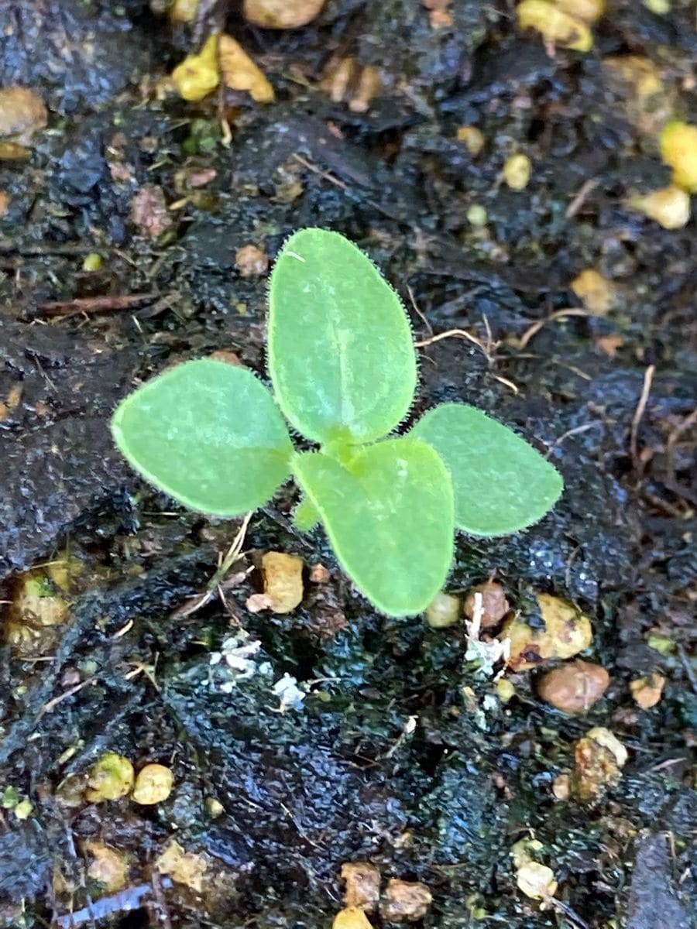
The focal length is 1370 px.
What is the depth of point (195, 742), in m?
0.058
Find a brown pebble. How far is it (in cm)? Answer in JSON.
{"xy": [573, 686], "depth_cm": 6.0}
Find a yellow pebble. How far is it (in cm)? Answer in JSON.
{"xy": [198, 73], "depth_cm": 6.5}
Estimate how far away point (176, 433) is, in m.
0.052
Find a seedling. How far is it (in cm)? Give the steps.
Location: (349, 429)
Edges: (186, 362), (531, 522)
Apparent size = √((531 - 186)² + (522 - 362)²) = 380 px
Real size ≈ 1.5 cm
Depth = focal length × real size / apparent size = 1370 × 1.5 / 380 = 5.4 cm
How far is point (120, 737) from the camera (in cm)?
5.8
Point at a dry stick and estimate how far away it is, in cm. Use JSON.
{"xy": [94, 303], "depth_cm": 6.2}
